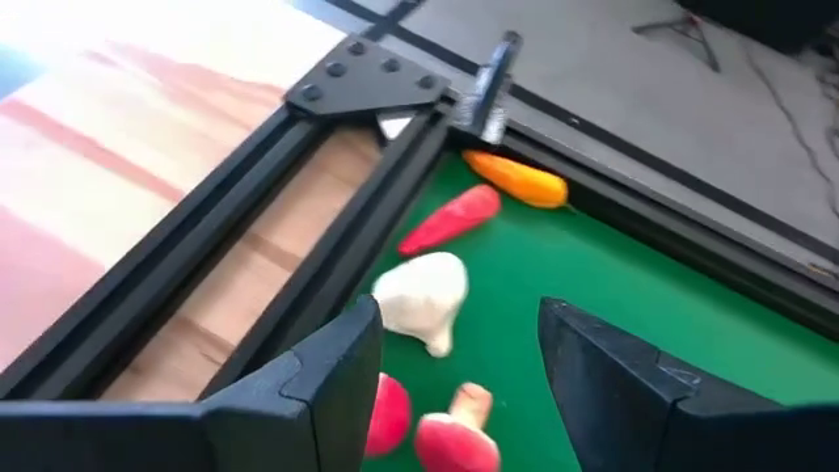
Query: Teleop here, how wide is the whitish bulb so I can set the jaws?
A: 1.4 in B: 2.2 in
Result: A
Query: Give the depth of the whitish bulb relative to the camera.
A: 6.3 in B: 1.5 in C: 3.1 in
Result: A
